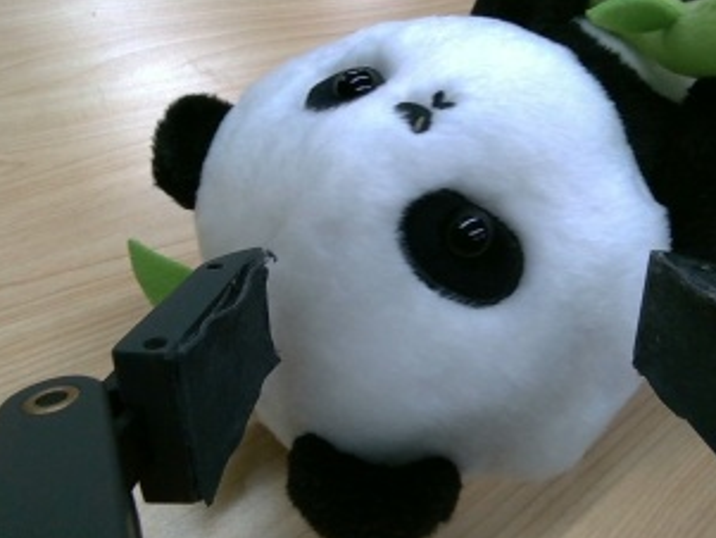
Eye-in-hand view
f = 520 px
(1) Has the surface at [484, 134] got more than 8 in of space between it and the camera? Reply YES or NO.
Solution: NO
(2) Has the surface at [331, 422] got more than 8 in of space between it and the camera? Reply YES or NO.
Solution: NO
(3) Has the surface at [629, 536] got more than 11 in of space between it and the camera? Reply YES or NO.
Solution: NO
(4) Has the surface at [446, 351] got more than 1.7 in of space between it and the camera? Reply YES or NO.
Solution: YES
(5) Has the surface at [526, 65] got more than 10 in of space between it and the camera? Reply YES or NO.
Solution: NO
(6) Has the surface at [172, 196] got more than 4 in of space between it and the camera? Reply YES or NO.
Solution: YES
